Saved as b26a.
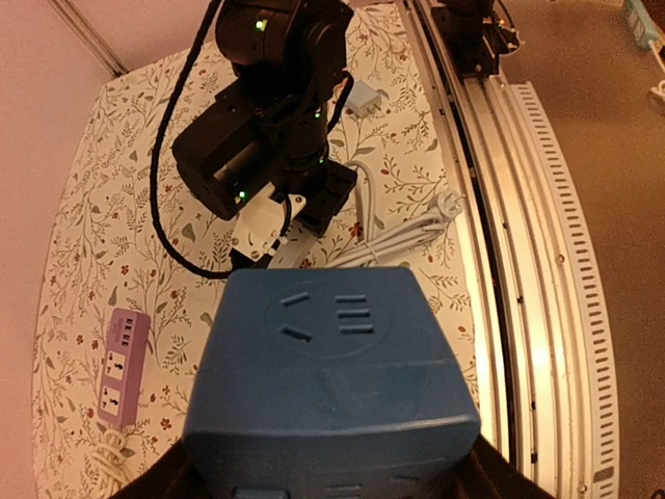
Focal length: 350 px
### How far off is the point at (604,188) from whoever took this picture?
Close to 37 centimetres.

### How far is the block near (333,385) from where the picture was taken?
7 centimetres from the camera.

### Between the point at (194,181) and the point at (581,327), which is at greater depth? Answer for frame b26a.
The point at (581,327).

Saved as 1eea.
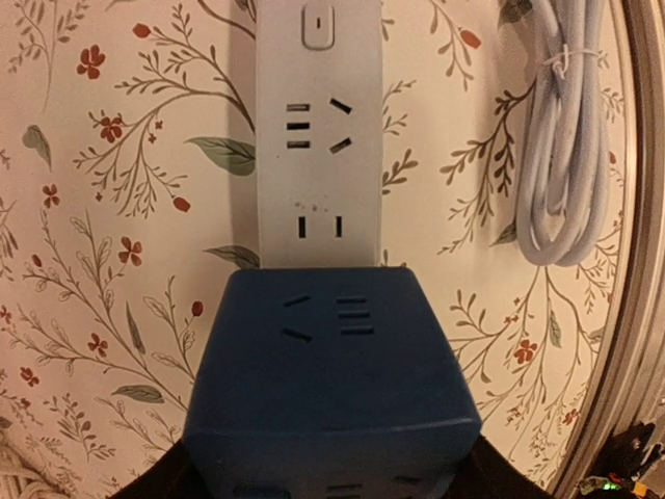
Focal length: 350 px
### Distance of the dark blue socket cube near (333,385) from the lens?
Its depth is about 7 centimetres.

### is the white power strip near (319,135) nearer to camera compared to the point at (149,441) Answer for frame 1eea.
yes

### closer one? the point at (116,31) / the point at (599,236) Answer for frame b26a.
The point at (599,236) is nearer.

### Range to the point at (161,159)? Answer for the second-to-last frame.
Its depth is about 54 centimetres.

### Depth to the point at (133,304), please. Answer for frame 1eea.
The camera is 16 centimetres from the point at (133,304).

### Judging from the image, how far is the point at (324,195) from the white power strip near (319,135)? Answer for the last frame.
I'd say 2 centimetres.

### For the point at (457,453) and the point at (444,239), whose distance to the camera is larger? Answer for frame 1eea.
It's the point at (444,239).

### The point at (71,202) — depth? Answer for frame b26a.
Roughly 56 centimetres from the viewpoint.

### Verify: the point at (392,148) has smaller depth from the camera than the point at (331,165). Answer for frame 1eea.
no

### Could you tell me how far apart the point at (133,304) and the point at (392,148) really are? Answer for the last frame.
They're about 14 centimetres apart.

